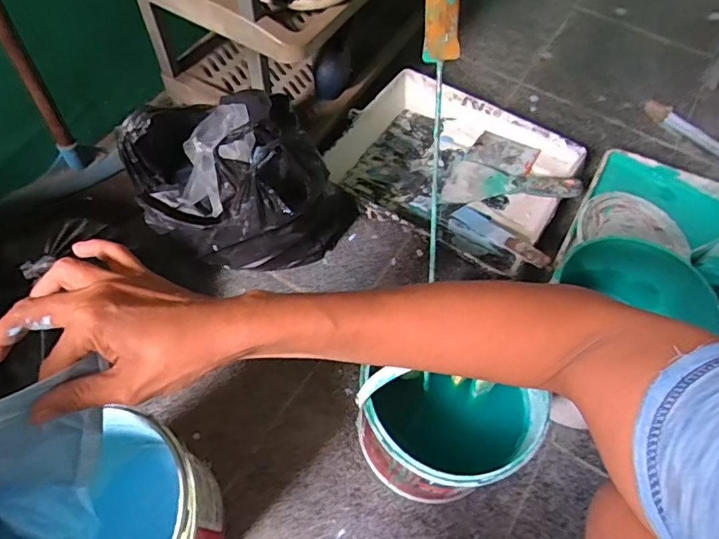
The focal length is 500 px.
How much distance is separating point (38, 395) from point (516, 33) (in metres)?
1.11

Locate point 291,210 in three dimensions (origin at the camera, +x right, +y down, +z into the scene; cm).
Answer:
(-7.9, -6.8, 58.6)

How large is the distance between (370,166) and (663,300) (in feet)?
1.54

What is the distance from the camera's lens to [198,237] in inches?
25.70

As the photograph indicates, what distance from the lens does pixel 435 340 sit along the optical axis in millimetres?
303

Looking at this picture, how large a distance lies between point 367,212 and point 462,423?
0.35m

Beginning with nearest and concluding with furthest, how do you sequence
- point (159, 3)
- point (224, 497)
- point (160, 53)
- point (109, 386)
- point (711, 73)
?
point (109, 386) → point (224, 497) → point (159, 3) → point (160, 53) → point (711, 73)

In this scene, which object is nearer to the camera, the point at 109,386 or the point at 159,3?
the point at 109,386

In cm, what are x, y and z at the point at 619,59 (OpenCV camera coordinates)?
(50.4, -40.7, 97.5)

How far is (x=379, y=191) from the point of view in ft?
2.68

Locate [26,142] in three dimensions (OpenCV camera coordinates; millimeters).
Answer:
(-474, -181, 720)

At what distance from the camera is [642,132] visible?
0.91 metres

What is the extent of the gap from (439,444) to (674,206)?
0.54 meters

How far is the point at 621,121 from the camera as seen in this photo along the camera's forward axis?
91.8 centimetres

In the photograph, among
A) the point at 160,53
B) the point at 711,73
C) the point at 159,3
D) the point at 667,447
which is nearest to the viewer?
the point at 667,447

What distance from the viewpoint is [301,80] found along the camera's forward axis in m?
0.84

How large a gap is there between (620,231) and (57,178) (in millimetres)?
853

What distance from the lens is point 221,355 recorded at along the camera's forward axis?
0.30 m

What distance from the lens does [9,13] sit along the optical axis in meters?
0.62

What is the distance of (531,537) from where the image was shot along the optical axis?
1.914 feet

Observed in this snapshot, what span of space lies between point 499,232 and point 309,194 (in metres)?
0.29

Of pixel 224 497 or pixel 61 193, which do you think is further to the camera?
pixel 61 193

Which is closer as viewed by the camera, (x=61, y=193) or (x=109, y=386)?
(x=109, y=386)
